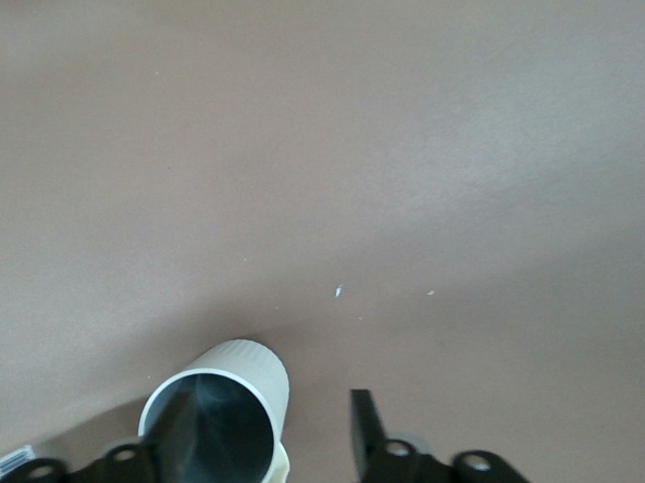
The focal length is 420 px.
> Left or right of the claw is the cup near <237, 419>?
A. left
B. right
A
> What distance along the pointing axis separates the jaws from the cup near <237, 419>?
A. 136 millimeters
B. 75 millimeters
A
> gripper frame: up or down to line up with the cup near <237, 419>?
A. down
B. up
A
